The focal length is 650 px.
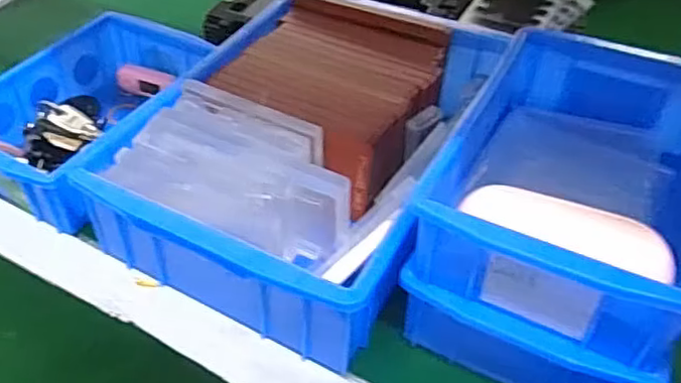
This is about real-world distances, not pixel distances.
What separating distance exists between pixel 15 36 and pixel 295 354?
0.56 meters

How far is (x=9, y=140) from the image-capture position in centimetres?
50.2

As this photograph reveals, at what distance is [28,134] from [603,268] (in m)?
0.39

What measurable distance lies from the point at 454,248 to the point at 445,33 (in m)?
0.24

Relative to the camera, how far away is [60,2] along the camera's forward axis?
29.54 inches

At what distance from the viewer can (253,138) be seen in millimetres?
419

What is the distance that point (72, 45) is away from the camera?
1.773 feet

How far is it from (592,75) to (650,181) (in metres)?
0.08

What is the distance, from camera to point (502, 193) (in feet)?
1.20

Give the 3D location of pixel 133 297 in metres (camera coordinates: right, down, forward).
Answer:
(-0.136, 0.069, 0.411)

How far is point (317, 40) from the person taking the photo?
1.725 ft

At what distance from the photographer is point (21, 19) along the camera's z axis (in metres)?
0.72

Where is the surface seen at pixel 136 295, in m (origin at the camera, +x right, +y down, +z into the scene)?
(-0.134, 0.068, 0.412)

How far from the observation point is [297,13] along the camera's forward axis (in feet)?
1.77

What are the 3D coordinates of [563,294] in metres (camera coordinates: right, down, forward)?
(0.102, 0.048, 0.324)

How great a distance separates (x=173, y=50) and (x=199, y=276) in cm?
24.7

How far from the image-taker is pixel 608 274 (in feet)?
0.97
